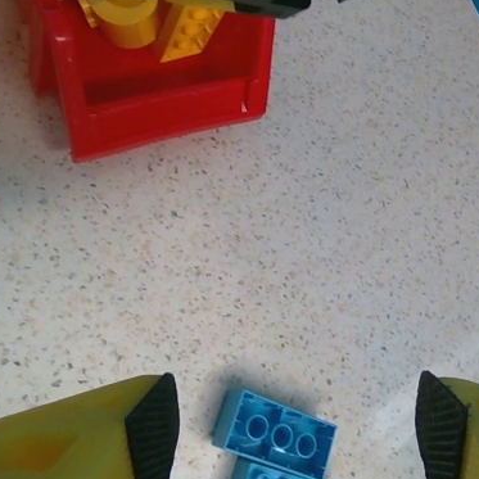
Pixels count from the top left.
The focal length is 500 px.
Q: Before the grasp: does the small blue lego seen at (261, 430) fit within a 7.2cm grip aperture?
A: yes
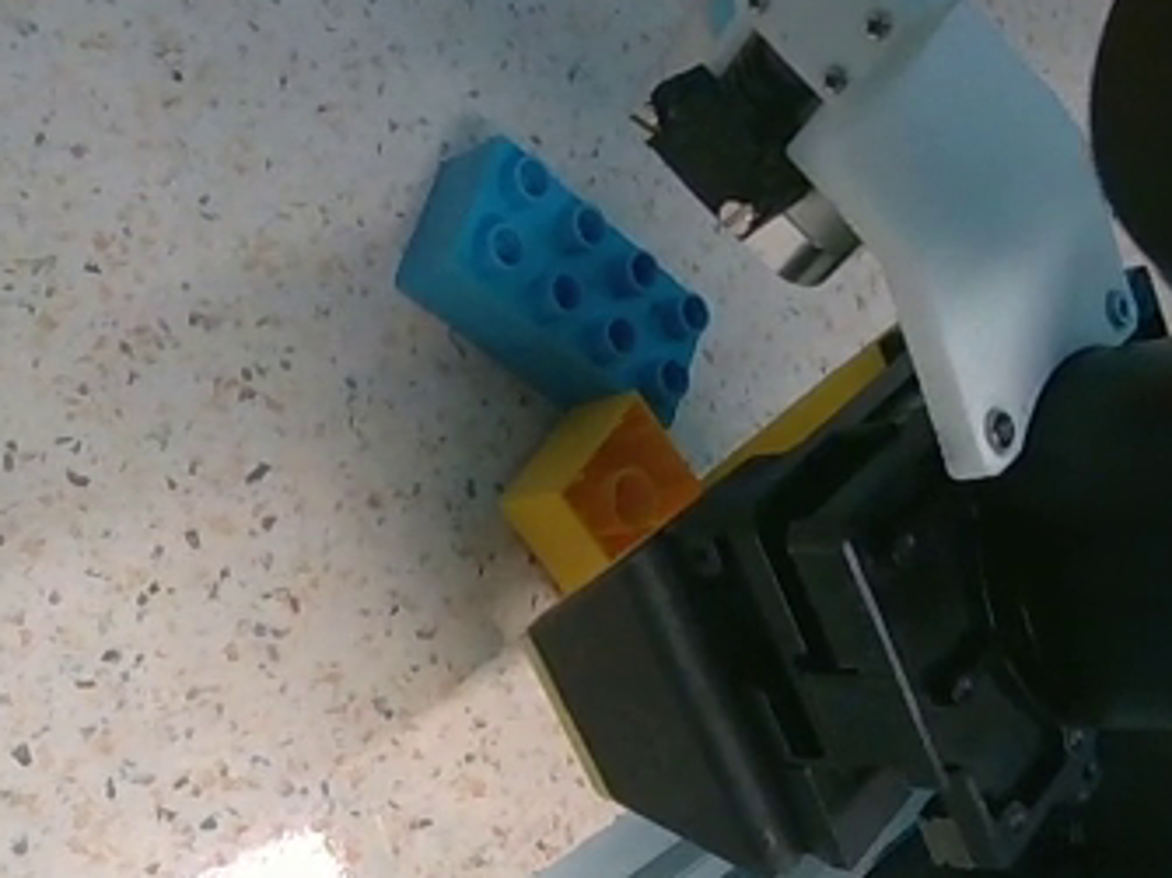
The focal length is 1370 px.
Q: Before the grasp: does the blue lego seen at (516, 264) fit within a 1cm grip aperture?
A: no
